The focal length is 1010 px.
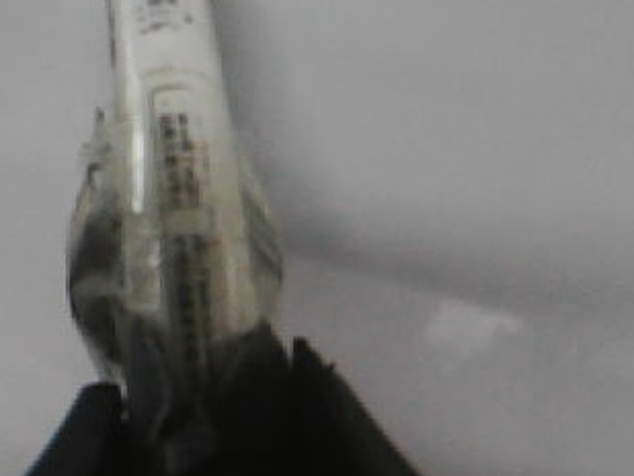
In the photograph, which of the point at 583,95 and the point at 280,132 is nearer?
the point at 583,95

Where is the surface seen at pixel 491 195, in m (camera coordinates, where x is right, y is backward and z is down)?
(0.031, -0.186, -0.008)

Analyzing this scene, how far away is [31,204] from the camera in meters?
0.219

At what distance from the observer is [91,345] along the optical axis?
0.129 metres

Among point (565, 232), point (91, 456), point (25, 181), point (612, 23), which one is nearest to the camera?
point (91, 456)

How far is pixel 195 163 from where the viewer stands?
126mm

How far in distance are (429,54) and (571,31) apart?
23 millimetres

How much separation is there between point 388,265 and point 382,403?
0.035 metres

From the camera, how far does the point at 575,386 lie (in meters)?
0.203

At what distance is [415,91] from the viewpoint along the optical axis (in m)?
0.180

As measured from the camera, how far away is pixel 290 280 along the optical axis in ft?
0.690

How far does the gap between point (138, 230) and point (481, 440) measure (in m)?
0.117

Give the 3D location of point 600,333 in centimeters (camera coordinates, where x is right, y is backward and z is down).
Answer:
(5.1, -19.5, 1.7)

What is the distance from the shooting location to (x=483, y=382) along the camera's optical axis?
0.209 meters

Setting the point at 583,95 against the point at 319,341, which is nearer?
the point at 583,95

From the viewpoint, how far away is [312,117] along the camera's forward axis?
0.617ft

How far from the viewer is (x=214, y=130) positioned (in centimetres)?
12.9

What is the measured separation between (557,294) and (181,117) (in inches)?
3.67

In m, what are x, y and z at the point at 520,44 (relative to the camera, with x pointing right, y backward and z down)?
(0.033, -0.170, -0.032)

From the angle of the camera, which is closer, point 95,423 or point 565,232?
point 95,423

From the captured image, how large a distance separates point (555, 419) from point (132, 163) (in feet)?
0.383

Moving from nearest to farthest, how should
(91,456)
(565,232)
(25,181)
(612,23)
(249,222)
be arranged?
(91,456) < (249,222) < (612,23) < (565,232) < (25,181)
